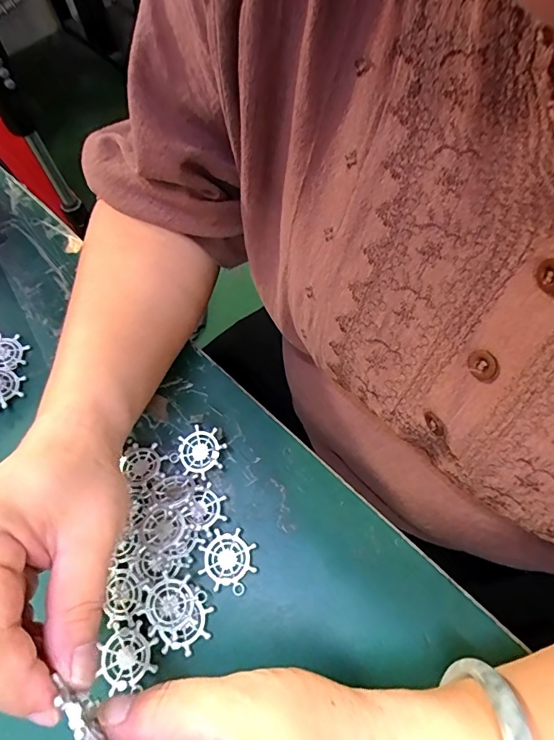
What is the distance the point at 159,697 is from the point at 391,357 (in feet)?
0.556

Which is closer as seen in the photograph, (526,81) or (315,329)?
(526,81)

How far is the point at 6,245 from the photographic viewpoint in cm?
37.2

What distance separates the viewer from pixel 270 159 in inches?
9.04

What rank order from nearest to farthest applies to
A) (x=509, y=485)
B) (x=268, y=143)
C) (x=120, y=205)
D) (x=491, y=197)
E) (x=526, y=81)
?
(x=526, y=81), (x=491, y=197), (x=509, y=485), (x=268, y=143), (x=120, y=205)

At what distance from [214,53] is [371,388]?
7.05 inches

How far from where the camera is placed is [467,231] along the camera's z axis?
0.596 ft

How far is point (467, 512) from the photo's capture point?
0.930ft

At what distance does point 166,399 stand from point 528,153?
23.6cm

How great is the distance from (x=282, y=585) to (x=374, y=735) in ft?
0.317

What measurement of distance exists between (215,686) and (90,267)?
0.763 feet

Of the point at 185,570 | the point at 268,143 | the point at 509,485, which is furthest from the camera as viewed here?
the point at 185,570

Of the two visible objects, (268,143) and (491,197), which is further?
(268,143)

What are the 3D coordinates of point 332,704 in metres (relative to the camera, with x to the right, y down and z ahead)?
(0.020, 0.119, 0.159)

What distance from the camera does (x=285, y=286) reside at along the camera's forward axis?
259 millimetres

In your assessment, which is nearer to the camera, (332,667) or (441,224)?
(441,224)

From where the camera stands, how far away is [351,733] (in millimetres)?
153

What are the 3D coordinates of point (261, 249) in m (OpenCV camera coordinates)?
(-0.009, -0.073, 0.269)

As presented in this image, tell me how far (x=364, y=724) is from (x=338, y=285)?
179mm

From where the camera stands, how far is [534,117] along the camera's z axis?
15.1cm

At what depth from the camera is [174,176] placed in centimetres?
25.0

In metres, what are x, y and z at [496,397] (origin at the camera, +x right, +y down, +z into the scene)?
(0.093, 0.011, 0.189)

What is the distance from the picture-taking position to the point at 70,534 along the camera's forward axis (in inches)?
6.96
